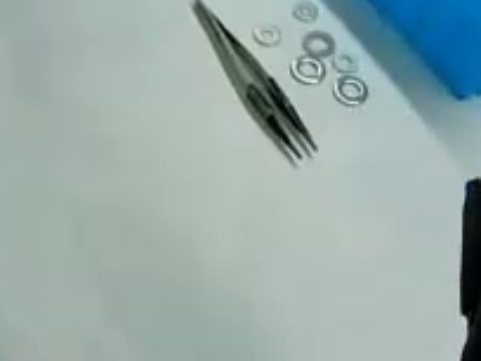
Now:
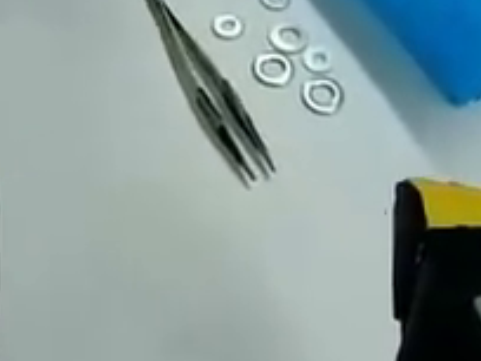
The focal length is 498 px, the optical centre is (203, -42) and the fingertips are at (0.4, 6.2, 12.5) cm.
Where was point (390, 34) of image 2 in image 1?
[402, 40]
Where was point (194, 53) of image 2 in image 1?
[243, 55]
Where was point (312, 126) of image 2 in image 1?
[344, 115]
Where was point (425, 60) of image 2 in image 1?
[433, 62]
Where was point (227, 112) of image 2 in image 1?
[273, 103]
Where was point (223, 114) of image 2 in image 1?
[272, 105]
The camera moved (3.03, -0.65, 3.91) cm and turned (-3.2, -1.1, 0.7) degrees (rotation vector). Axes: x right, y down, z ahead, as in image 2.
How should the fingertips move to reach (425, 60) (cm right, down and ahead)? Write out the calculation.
Same point in image 1: (433, 62)
Lens distortion: too large to triangulate
Estimated depth ≈ 22.4 cm
Right of the camera ≈ 10.9 cm
Down from the camera ≈ 5.0 cm
From the fingertips = (right, down, depth) − fingertips = (10.9, 5.0, 22.4) − (0.4, 6.2, 12.5) = (10.5, -1.2, 9.9) cm
Between the fingers? no
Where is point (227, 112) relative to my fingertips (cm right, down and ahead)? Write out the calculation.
Same point in image 1: (273, 103)
Lens distortion: small
Corrected for the turn = (273, 103) rotated by (3.2, 1.1, -0.7) degrees = (283, 73)
Shift in x = 283 − 227 = 56 px
Pixels from centre = 283 − 203 = 80 px
Depth = (focal length × move right − pixels from centre × move ahead) / shift = (498 × 3.03 − 80 × 3.91) / 56 = (1508.94 − 312.8) / 56 = 1196.14 / 56 = 21.4 cm
Right of the camera ≈ 1.1 cm
Down from the camera ≈ 6.8 cm
From the fingertips = (right, down, depth) − fingertips = (1.1, 6.8, 21.4) − (0.4, 6.2, 12.5) = (0.7, 0.6, 8.9) cm
Between the fingers? no
